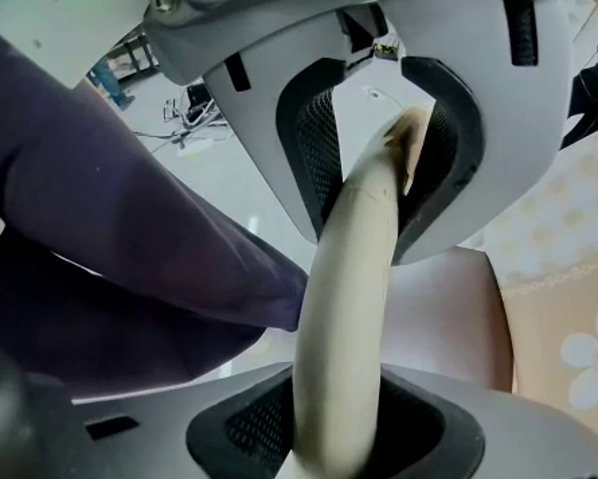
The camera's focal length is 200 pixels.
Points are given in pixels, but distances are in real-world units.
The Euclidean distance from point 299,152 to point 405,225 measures 2.0 in.
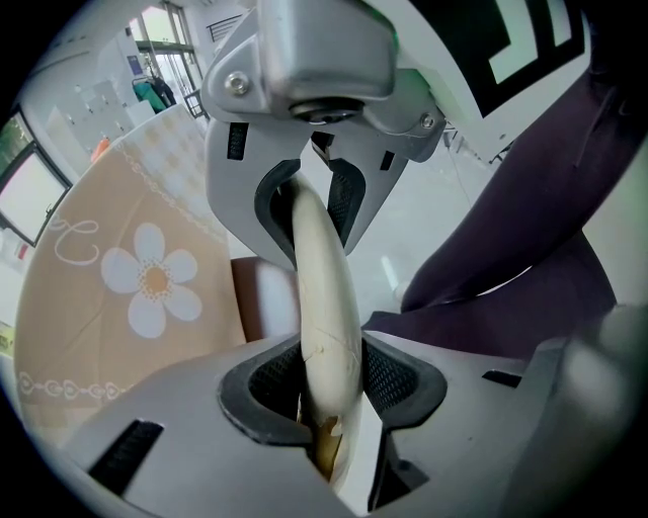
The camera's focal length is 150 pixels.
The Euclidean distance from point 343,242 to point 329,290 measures 1.6 in.
